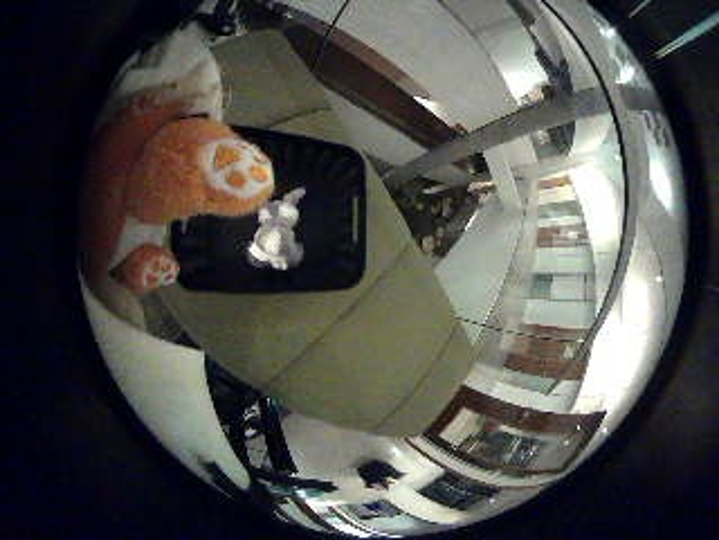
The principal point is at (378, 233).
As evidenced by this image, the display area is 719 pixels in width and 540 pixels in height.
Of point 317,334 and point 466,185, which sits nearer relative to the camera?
point 317,334

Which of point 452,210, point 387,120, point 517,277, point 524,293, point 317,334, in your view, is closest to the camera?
point 317,334

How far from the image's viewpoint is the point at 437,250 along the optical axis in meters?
5.368

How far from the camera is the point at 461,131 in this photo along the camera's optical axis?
430.0 cm

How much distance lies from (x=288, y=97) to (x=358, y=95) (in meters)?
3.938

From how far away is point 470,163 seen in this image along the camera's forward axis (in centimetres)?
553.1

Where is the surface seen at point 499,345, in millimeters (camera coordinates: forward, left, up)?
(1679, -1604, -1583)

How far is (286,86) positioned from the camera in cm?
38.5

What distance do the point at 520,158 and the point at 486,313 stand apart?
5.100m

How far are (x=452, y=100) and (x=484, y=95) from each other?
2.423 ft

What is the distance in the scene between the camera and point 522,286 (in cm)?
225.6

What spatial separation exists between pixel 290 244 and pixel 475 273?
11.615 ft

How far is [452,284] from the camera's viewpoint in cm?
314.2

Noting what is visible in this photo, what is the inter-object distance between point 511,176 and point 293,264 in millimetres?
5496

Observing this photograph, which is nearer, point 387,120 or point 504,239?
point 504,239

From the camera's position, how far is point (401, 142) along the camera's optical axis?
451.2 cm

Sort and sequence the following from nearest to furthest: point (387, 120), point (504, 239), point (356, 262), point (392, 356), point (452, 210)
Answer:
point (356, 262)
point (392, 356)
point (504, 239)
point (387, 120)
point (452, 210)

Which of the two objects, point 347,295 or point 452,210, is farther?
point 452,210

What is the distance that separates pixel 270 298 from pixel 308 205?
25.3cm

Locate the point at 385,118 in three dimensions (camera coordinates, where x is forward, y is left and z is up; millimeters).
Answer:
(3749, -89, 2749)

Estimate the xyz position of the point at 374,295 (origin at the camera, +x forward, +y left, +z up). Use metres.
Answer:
(0.515, 0.024, -0.213)

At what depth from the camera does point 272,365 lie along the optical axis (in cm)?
32.2

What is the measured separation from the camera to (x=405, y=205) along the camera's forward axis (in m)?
5.064
